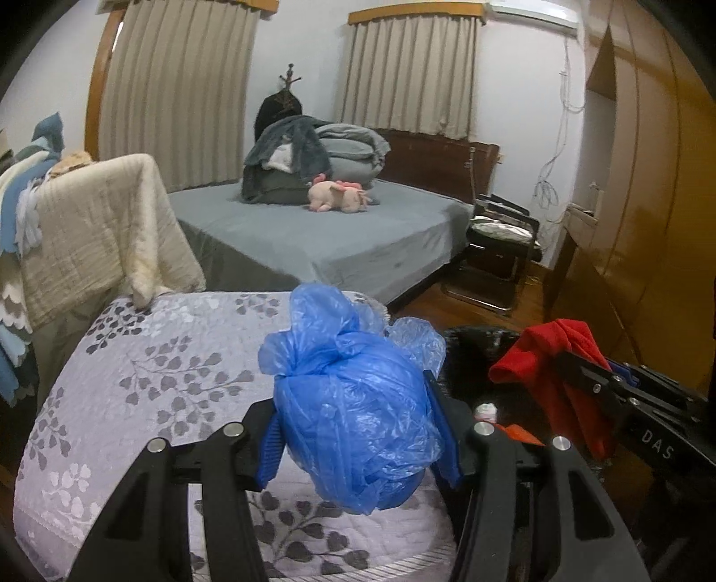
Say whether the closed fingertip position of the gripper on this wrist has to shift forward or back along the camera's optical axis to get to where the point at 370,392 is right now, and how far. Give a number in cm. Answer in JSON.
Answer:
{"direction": "back", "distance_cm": 4.4}

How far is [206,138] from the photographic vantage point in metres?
1.938

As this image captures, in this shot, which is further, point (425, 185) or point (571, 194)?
point (425, 185)

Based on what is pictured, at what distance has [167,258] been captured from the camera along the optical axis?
54.0cm

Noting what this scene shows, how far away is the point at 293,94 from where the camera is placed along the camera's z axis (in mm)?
2320

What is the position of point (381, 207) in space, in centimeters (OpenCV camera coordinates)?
(13.4, -55.1, 148.1)

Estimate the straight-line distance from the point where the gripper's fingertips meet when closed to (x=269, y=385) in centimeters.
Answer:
24.8

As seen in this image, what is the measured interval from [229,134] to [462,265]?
8.210ft

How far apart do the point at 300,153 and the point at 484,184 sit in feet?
5.228

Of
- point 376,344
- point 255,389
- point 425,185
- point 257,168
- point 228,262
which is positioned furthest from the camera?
point 425,185

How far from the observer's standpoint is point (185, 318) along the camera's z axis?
0.425 m

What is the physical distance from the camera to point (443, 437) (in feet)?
0.265

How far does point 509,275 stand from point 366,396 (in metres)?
2.184

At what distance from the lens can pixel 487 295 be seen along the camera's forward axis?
1676 mm

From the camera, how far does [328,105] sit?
2597 mm

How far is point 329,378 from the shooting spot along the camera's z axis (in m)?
0.088

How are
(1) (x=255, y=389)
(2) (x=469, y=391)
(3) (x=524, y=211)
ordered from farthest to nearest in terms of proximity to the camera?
(3) (x=524, y=211)
(2) (x=469, y=391)
(1) (x=255, y=389)

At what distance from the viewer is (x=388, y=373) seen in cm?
9.5

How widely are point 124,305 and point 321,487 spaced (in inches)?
23.34

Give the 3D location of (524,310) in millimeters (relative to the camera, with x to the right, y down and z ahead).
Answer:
(1138, 37, 1624)

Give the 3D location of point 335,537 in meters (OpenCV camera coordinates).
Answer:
(-0.020, 0.214, 0.184)

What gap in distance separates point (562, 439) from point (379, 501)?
0.210 ft

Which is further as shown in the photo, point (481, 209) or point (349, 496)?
point (481, 209)

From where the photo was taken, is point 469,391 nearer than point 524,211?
Yes

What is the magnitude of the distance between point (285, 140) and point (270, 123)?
57.54 inches

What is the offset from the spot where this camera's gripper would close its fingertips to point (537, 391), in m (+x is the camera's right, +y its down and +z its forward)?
(0.129, 0.027, 0.029)

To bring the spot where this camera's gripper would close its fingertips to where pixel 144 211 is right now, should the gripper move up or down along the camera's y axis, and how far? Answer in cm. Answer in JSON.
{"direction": "up", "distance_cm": 22.0}
